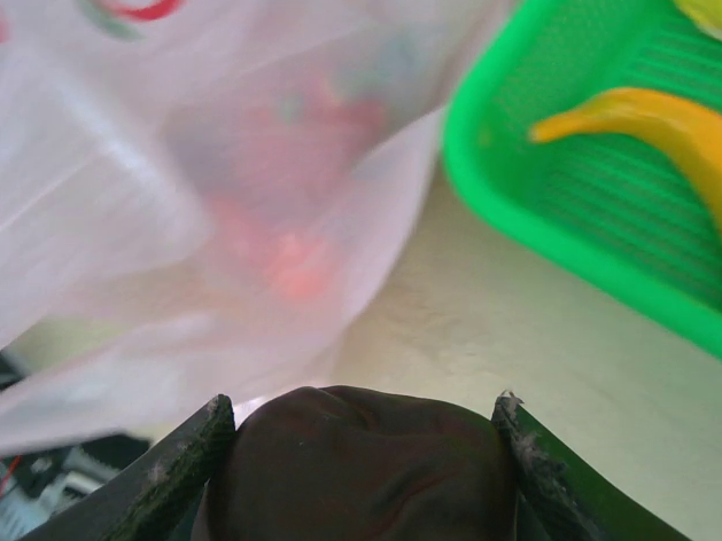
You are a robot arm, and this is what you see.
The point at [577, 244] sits 21 centimetres from the camera.
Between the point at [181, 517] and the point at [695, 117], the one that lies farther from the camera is the point at [695, 117].
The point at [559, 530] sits 7 centimetres from the camera.
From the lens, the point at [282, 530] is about 7 centimetres away.
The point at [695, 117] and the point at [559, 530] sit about 28 centimetres from each other.
